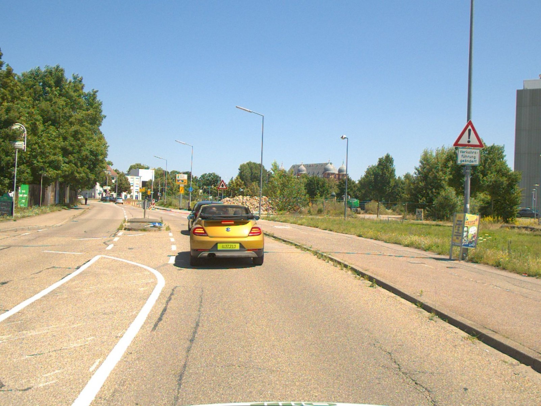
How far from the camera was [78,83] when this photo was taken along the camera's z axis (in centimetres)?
5668

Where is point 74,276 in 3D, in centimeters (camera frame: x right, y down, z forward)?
(-397, 142, 1104)

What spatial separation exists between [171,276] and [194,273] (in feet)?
2.26

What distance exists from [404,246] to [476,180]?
25.4m

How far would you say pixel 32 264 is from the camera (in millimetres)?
13046

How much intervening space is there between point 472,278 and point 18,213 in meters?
29.2

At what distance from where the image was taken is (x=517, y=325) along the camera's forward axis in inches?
265

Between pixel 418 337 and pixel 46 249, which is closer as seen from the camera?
pixel 418 337

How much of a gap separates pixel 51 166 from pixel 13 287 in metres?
34.0

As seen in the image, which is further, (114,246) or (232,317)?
(114,246)

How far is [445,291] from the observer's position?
9.34 m

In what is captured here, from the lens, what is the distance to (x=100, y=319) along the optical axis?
716cm

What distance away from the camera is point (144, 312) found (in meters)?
7.69

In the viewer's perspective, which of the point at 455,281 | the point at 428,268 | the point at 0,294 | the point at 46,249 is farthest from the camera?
the point at 46,249

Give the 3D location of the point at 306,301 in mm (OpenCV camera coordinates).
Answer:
(570, 1495, 8711)

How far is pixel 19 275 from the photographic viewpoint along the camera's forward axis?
11047mm

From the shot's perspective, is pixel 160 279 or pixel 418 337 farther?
pixel 160 279

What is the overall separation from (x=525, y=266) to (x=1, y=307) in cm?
1074

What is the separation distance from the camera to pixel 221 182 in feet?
144

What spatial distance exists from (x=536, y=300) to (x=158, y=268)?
7.90 meters

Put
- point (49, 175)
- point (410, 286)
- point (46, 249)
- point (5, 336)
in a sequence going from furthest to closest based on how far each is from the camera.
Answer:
1. point (49, 175)
2. point (46, 249)
3. point (410, 286)
4. point (5, 336)

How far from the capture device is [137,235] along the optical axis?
2255 cm

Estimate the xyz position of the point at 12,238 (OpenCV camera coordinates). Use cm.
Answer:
(-976, 126, 2053)
